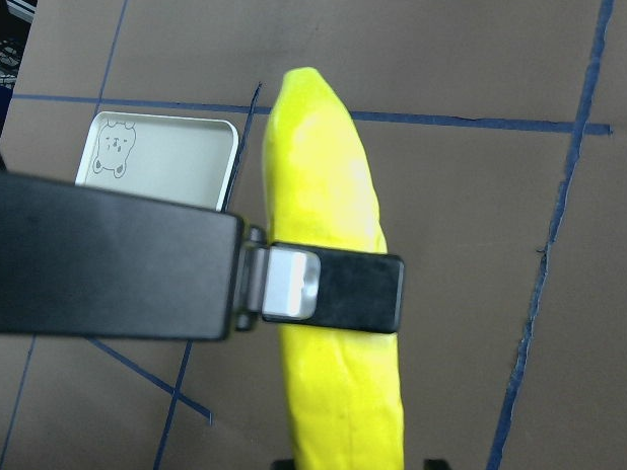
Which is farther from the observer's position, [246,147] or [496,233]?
[246,147]

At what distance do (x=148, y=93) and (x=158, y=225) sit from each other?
75.4 centimetres

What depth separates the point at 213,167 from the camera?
2.171ft

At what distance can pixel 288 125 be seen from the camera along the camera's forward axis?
14.3cm

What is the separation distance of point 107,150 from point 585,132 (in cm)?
73.6

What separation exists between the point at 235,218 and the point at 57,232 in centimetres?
4.2

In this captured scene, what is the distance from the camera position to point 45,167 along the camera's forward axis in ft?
3.13

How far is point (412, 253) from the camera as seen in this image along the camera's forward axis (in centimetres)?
47.3

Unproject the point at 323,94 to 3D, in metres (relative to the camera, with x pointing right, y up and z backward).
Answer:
(0.003, 0.045, -0.150)

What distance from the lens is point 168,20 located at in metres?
0.79

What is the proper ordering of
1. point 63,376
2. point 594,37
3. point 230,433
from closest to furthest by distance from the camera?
point 594,37 → point 230,433 → point 63,376

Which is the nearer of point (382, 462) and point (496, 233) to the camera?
point (382, 462)

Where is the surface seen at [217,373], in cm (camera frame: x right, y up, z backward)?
(-12.2, -17.6, -59.6)

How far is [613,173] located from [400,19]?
28.2cm

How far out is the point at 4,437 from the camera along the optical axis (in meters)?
0.87

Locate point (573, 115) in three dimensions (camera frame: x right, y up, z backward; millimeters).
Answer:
(228, 105, -408)

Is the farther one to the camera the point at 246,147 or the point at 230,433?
the point at 246,147

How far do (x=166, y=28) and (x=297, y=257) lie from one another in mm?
781

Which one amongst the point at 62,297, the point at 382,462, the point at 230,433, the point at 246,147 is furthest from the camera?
the point at 246,147

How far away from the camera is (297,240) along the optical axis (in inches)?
5.46

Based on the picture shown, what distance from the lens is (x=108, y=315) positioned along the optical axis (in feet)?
0.35

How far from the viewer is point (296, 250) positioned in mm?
133

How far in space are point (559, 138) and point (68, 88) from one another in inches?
36.27
